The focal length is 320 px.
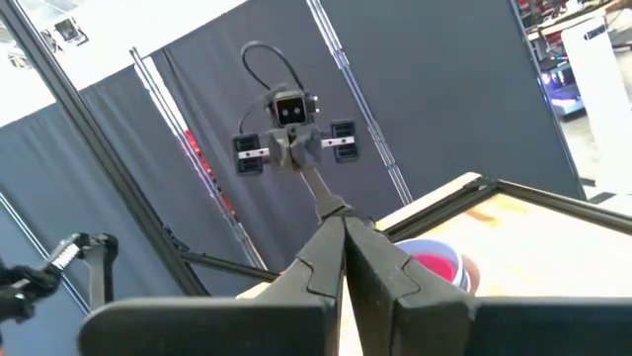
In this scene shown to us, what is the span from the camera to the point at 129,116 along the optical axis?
5.593 feet

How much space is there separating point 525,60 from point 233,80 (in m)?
1.527

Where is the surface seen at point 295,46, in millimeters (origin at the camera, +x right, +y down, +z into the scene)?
(-100, -673, 1640)

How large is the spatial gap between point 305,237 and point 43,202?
55.94 inches

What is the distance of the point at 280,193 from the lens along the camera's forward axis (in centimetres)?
177.0

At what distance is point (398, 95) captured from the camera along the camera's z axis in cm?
167.2

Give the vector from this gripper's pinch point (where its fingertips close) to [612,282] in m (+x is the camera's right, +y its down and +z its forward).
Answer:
(0.367, 0.113, 0.294)

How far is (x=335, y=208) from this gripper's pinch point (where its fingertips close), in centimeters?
60.1

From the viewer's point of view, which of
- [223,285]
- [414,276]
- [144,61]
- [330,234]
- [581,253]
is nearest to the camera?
[414,276]

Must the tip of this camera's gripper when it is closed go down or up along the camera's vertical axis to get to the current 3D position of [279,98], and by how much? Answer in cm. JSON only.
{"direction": "up", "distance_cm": 13.9}

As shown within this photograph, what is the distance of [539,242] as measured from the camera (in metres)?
0.531

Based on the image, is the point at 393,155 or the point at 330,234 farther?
the point at 393,155

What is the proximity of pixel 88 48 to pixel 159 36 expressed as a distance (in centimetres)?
40.0

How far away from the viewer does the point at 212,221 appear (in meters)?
1.791

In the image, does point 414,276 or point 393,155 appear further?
point 393,155

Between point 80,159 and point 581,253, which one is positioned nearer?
point 581,253

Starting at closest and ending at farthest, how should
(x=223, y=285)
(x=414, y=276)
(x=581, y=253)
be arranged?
1. (x=414, y=276)
2. (x=581, y=253)
3. (x=223, y=285)

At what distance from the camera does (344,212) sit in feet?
2.291

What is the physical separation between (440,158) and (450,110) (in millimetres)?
259

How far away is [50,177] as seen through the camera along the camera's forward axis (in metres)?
1.689

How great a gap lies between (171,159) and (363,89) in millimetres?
1100

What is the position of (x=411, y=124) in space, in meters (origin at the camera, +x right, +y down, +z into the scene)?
(0.509, -0.287, 1.696)

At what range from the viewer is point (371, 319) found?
0.074 meters

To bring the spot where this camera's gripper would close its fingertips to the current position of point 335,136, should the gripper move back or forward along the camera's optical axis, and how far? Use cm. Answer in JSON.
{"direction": "forward", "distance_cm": 35.1}

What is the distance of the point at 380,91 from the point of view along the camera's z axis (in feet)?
5.473

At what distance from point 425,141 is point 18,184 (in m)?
2.178

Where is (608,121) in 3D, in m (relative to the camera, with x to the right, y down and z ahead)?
(1.684, -0.327, 1.819)
